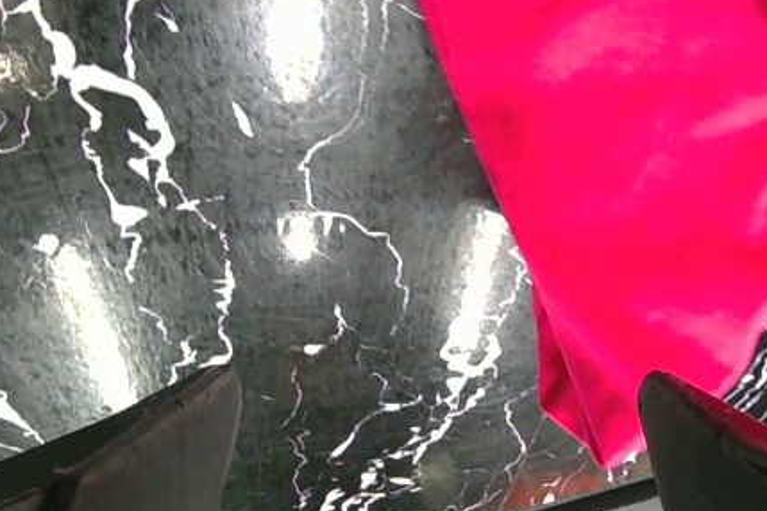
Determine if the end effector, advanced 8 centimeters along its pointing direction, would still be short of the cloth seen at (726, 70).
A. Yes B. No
B
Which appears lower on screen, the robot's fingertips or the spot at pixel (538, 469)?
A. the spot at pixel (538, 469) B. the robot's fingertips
A
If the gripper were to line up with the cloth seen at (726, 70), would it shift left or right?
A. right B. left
A
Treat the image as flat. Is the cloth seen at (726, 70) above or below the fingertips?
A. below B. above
B
